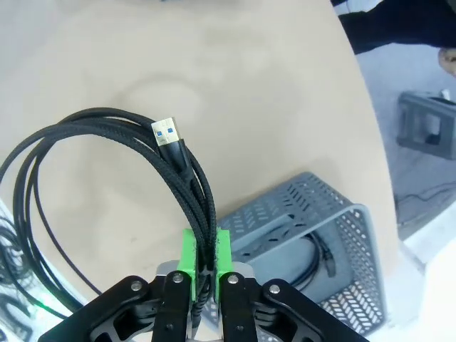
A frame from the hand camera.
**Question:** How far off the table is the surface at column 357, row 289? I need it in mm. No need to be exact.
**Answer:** approximately 26 mm

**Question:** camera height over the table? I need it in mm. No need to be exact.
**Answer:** approximately 322 mm

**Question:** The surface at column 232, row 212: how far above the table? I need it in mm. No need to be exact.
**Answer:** approximately 0 mm

